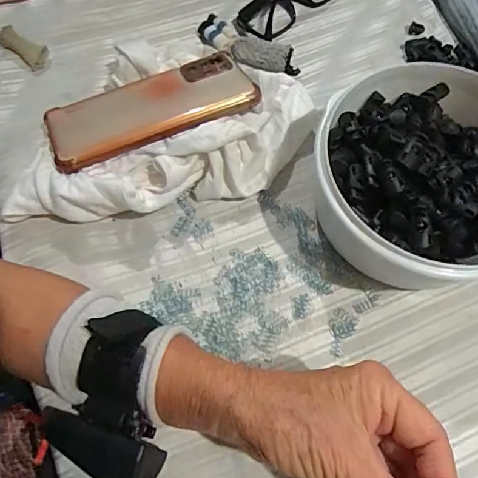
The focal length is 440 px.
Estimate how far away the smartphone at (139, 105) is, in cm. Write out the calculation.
Edges: (51, 147), (250, 78)
Real span across the line of sight ≈ 16.8 cm
Span in the image = sqrt((250 - 51)^2 + (147 - 78)^2) = 211 px
Distance from the camera = focal length * real span / span in the image = 440 * 16.8 / 211 = 35.0 cm
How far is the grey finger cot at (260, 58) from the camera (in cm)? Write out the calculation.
Edges: (231, 54), (299, 69)
Real span across the line of sight ≈ 6.3 cm
Span in the image = sqrt((299 - 231)^2 + (69 - 54)^2) = 70 px
Distance from the camera = focal length * real span / span in the image = 440 * 6.3 / 70 = 39.6 cm
